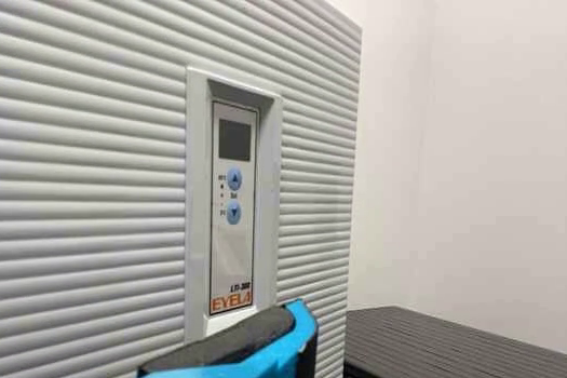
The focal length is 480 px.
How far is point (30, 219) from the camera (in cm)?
18.6
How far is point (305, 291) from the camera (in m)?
0.34
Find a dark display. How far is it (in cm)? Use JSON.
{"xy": [233, 134], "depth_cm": 27.0}
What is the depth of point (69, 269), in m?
0.20
